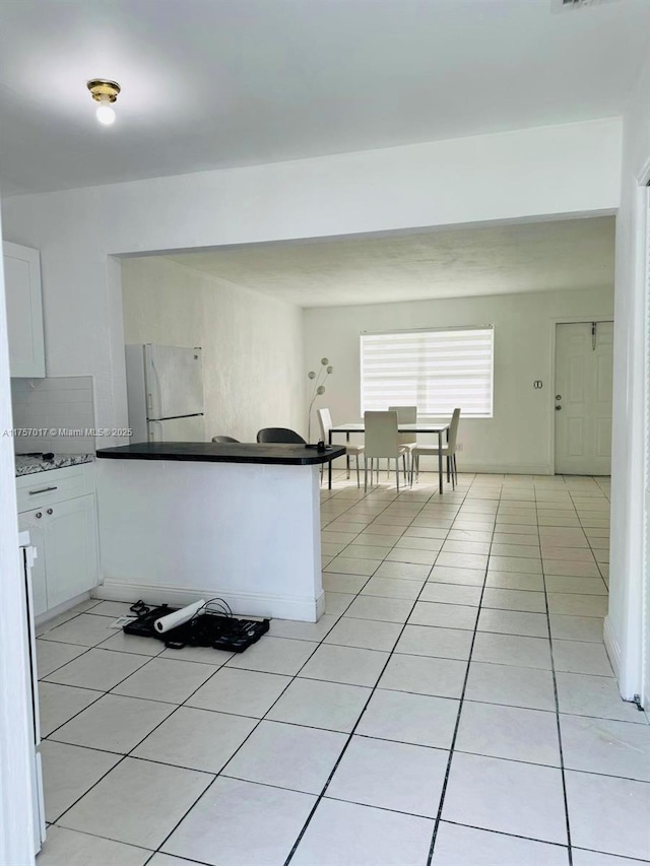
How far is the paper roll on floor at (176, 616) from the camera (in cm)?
292.4
